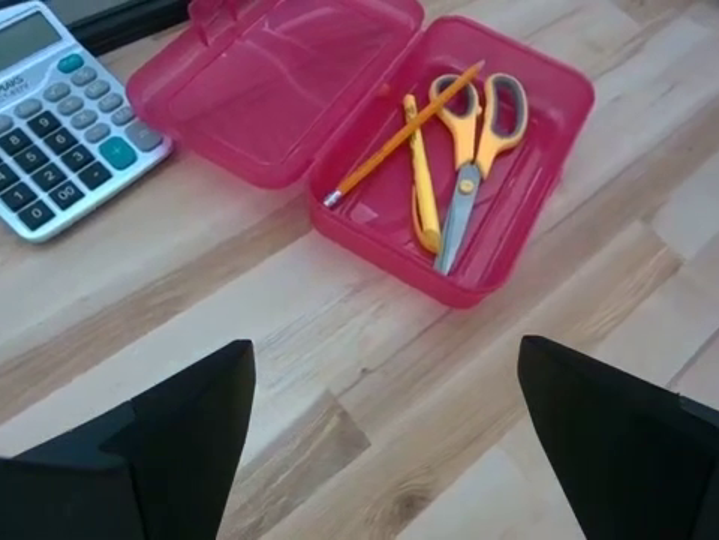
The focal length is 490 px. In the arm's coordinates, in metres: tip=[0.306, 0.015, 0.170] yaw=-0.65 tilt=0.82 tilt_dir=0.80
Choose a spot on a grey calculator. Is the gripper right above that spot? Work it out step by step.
Grey calculator: pixel (14, 113)
Spot straight below the gripper: (320, 453)
Gap right in the picture ≈ -0.209 m
Gap up in the picture ≈ 0.208 m
Picture right, in the arm's axes = (cos(yaw), sin(yaw)) = (cos(-0.65), sin(-0.65)) = (0.796, -0.605)
Picture up, in the arm's axes = (-sin(yaw), cos(yaw)) = (0.605, 0.796)
Move = gap right * picture right + gap up * picture up = -0.209 * (0.796, -0.605) + 0.208 * (0.605, 0.796) = (-0.041, 0.292) m
Goal = tip + move = (0.306, 0.015) + (-0.041, 0.292) = (0.265, 0.307) m
Distance to move = sqrt((-0.041)^2 + 0.292^2) = 0.295 m
Lined up (within 0.02 m)? 0.295 >= 0.02, so no
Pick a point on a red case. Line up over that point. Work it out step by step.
Red case: pixel (528, 213)
Spot straight below the gripper: (320, 453)
Gap right in the picture ≈ 0.147 m
Gap up in the picture ≈ 0.162 m
Picture right, in the arm's axes = (cos(yaw), sin(yaw)) = (cos(-0.65), sin(-0.65)) = (0.796, -0.605)
Picture up, in the arm's axes = (-sin(yaw), cos(yaw)) = (0.605, 0.796)
Move = gap right * picture right + gap up * picture up = 0.147 * (0.796, -0.605) + 0.162 * (0.605, 0.796) = (0.215, 0.040) m
Goal = tip + move = (0.306, 0.015) + (0.215, 0.040) = (0.521, 0.055) m
Distance to move = sqrt(0.215^2 + 0.040^2) = 0.219 m
Lined up before the move (within 0.02 m)? 0.219 >= 0.02, so no
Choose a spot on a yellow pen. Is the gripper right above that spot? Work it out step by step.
Yellow pen: pixel (423, 180)
Spot straight below the gripper: (320, 453)
Gap right in the picture ≈ 0.067 m
Gap up in the picture ≈ 0.176 m
Picture right, in the arm's axes = (cos(yaw), sin(yaw)) = (cos(-0.65), sin(-0.65)) = (0.796, -0.605)
Picture up, in the arm's axes = (-sin(yaw), cos(yaw)) = (0.605, 0.796)
Move = gap right * picture right + gap up * picture up = 0.067 * (0.796, -0.605) + 0.176 * (0.605, 0.796) = (0.160, 0.100) m
Goal = tip + move = (0.306, 0.015) + (0.160, 0.100) = (0.466, 0.115) m
Distance to move = sqrt(0.160^2 + 0.100^2) = 0.189 m
Lined up (within 0.02 m)? 0.189 >= 0.02, so no
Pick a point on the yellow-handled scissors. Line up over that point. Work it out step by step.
Yellow-handled scissors: pixel (474, 158)
Spot straight below the gripper: (320, 453)
Gap right in the picture ≈ 0.110 m
Gap up in the picture ≈ 0.206 m
Picture right, in the arm's axes = (cos(yaw), sin(yaw)) = (cos(-0.65), sin(-0.65)) = (0.796, -0.605)
Picture up, in the arm's axes = (-sin(yaw), cos(yaw)) = (0.605, 0.796)
Move = gap right * picture right + gap up * picture up = 0.110 * (0.796, -0.605) + 0.206 * (0.605, 0.796) = (0.212, 0.097) m
Goal = tip + move = (0.306, 0.015) + (0.212, 0.097) = (0.518, 0.112) m
Distance to move = sqrt(0.212^2 + 0.097^2) = 0.233 m
Lined up before the move (within 0.02 m)? 0.233 >= 0.02, so no
